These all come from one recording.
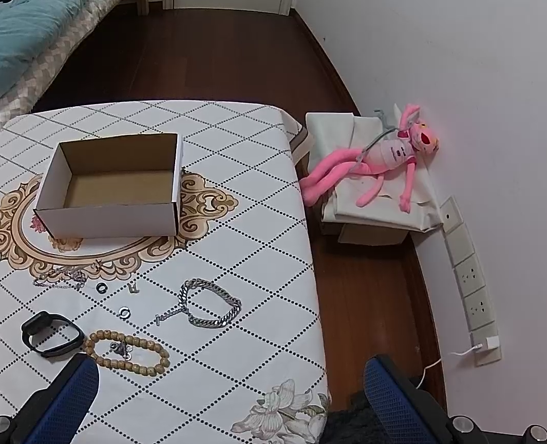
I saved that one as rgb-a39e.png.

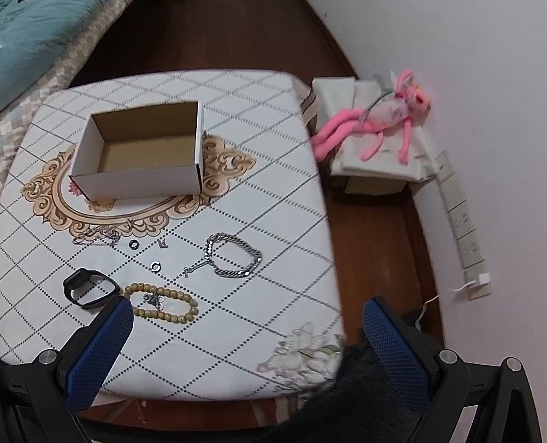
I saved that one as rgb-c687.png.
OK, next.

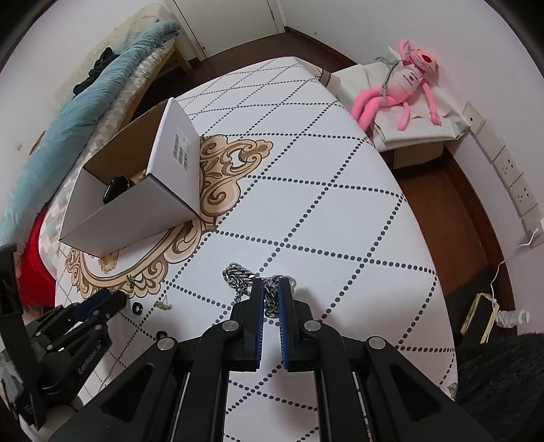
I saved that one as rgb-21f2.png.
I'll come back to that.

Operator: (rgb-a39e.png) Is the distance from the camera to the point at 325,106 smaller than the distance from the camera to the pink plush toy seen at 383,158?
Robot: No.
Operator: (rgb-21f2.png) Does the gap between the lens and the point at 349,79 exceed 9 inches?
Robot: Yes.
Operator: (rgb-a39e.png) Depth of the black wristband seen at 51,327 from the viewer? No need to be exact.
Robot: 11 inches.
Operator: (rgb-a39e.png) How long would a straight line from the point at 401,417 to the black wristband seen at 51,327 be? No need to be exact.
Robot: 14 inches.
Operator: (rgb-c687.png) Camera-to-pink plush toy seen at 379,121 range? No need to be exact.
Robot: 31 inches.
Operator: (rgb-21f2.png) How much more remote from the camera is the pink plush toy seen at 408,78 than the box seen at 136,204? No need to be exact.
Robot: 10 inches.
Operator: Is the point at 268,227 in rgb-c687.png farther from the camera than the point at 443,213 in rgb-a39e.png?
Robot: No.
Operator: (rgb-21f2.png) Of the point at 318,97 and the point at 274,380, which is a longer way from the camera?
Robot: The point at 318,97.
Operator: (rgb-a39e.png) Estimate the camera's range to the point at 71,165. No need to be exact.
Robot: 15 inches.
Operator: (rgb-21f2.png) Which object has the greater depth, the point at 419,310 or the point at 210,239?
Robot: The point at 210,239.
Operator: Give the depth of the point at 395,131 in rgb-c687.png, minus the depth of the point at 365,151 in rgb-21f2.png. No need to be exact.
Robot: 26 inches.
